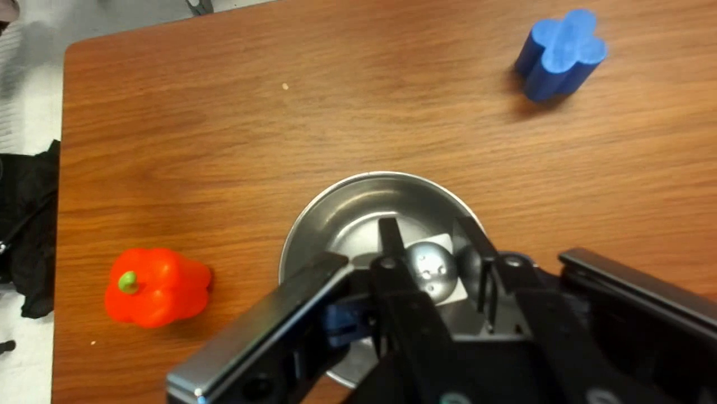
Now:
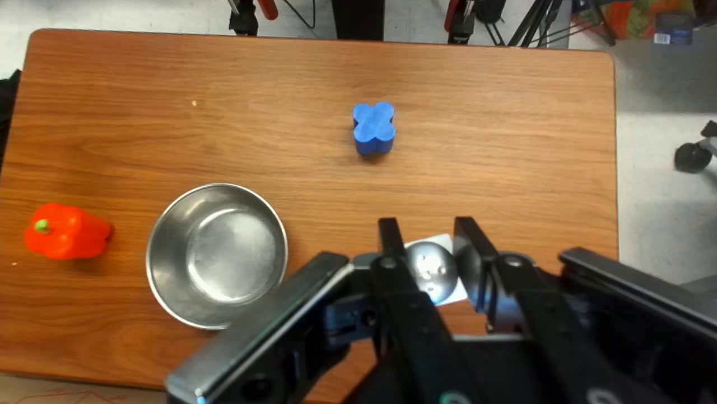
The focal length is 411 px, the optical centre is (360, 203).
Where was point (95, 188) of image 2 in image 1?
[179, 223]
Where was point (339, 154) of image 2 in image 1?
[502, 108]
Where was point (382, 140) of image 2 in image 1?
[589, 64]
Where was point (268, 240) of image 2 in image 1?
hidden
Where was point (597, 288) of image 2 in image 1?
on the gripper
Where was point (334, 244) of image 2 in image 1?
[532, 235]
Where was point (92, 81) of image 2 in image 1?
[149, 88]
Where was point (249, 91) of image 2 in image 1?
[356, 53]
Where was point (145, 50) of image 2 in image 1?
[209, 34]
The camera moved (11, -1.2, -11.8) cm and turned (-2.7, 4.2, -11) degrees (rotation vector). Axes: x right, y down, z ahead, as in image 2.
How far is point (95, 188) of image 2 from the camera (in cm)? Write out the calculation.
Same point in image 1: (179, 223)
Lens distortion: small
Corrected for the turn = (179, 223) rotated by (2.7, -4.2, 11) degrees = (143, 165)
Shift in x = 143 - 95 = 48 px
Pixels from centre = 143 - 360 = -217 px
Depth = (focal length * move right - pixels from centre * move ahead) / shift = (411 * 11 - (-217) * (-11.8)) / 48 = (4521 - 2560.6) / 48 = 1960.4 / 48 = 40.8 cm
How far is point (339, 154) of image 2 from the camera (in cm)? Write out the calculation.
Same point in image 1: (502, 108)
Lens distortion: small
Corrected for the turn = (502, 108) rotated by (2.7, -4.2, 11) degrees = (487, 116)
Shift in x = 487 - 339 = 148 px
Pixels from centre = 487 - 360 = 127 px
Depth = (focal length * move right - pixels from centre * move ahead) / shift = (411 * 11 - 127 * (-11.8)) / 148 = (4521 - (-1498.6)) / 148 = 6019.6 / 148 = 40.7 cm
